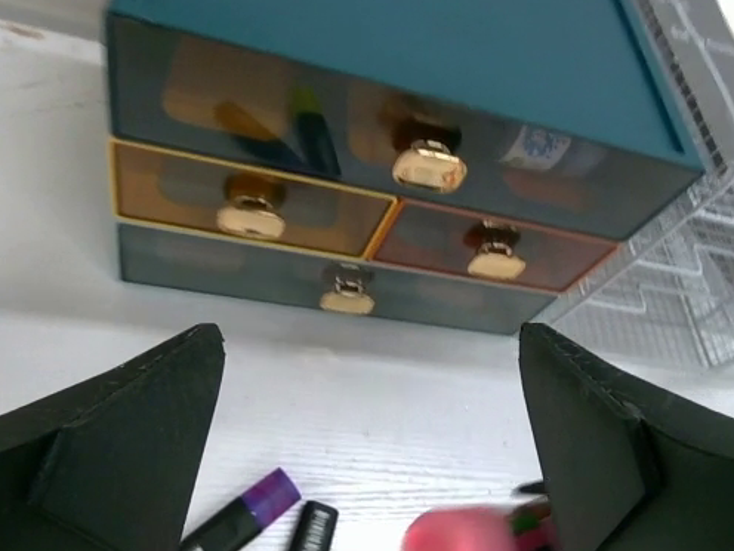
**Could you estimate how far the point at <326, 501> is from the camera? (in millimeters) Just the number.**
395

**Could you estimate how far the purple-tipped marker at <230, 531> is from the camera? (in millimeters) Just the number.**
355

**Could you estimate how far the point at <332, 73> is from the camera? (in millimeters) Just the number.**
271

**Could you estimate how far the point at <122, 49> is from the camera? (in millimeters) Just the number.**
259

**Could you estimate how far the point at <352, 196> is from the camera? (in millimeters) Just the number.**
347

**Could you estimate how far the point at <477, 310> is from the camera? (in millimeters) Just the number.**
470

